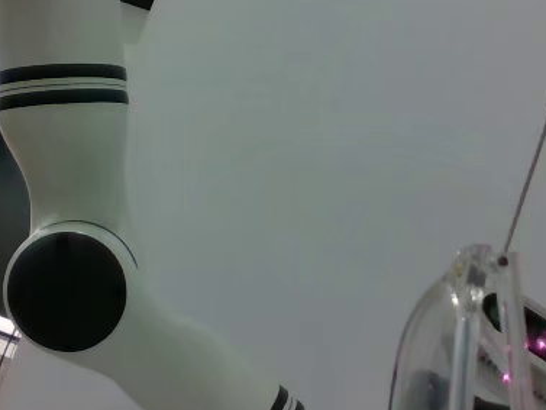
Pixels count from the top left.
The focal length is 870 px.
Question: What distance is point (187, 367) from the camera at in cm?
Answer: Close to 44.4 cm.

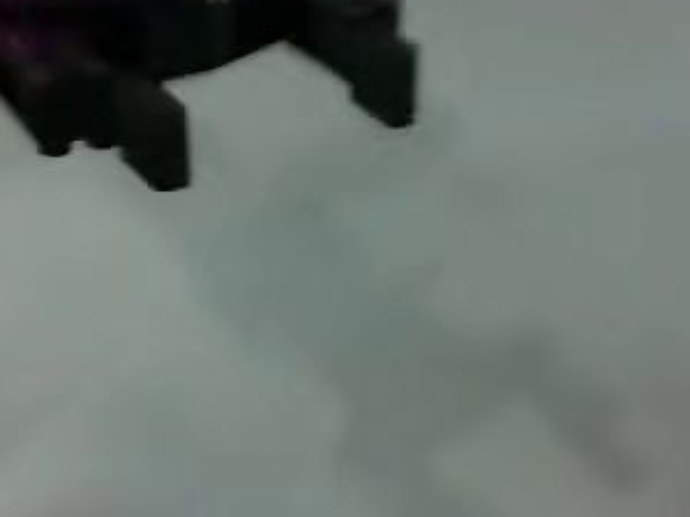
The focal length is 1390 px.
Question: What distance is point (651, 245) from the camera at in cm?
Answer: Close to 55.0 cm.

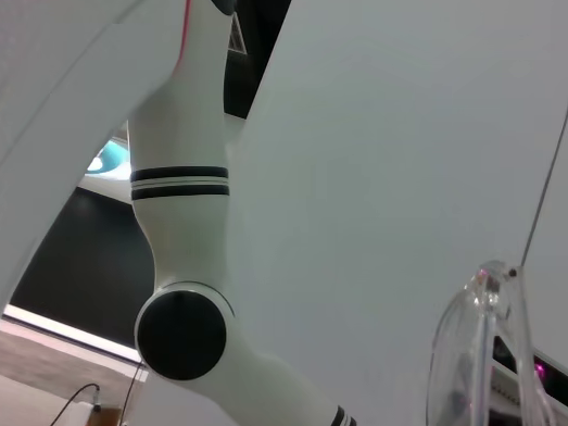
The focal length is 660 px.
Question: What distance is point (136, 412) from the camera at in cm?
Answer: Close to 79.4 cm.

